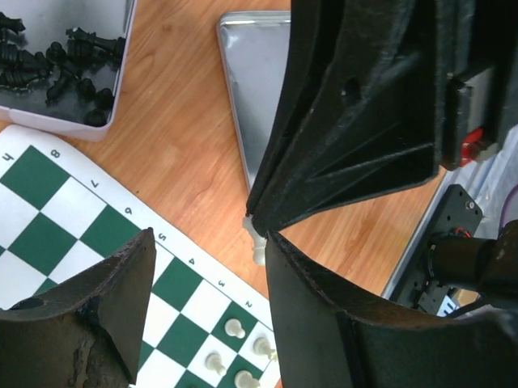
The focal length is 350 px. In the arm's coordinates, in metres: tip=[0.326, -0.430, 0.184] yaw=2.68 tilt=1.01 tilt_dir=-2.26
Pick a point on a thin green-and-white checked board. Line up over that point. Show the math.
Thin green-and-white checked board: at (34, 216)
Spot straight below the gripper: (142, 231)
Gap right in the picture: about -0.086 m
Gap up in the picture: about 0.011 m
Picture right, in the arm's axes = (cos(yaw), sin(yaw)) = (cos(2.68), sin(2.68)) = (-0.895, 0.445)
Picture up, in the arm's axes = (-sin(yaw), cos(yaw)) = (-0.445, -0.895)
Move = gap right * picture right + gap up * picture up = -0.086 * (-0.895, 0.445) + 0.011 * (-0.445, -0.895) = (0.072, -0.048) m
New position = tip + move = (0.326, -0.430) + (0.072, -0.048) = (0.398, -0.478) m
Distance to move = sqrt(0.072^2 + (-0.048)^2) = 0.087 m
Lined up already (within 0.02 m)? 0.087 >= 0.02, so no
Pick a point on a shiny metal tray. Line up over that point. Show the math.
Shiny metal tray: at (253, 32)
Spot straight below the gripper: (142, 231)
Gap right in the picture: about 0.102 m
Gap up in the picture: about 0.198 m
Picture right, in the arm's axes = (cos(yaw), sin(yaw)) = (cos(2.68), sin(2.68)) = (-0.895, 0.445)
Picture up, in the arm's axes = (-sin(yaw), cos(yaw)) = (-0.445, -0.895)
Move = gap right * picture right + gap up * picture up = 0.102 * (-0.895, 0.445) + 0.198 * (-0.445, -0.895) = (-0.179, -0.132) m
New position = tip + move = (0.326, -0.430) + (-0.179, -0.132) = (0.147, -0.562) m
Distance to move = sqrt((-0.179)^2 + (-0.132)^2) = 0.222 m
Lined up already (within 0.02 m)? 0.222 >= 0.02, so no
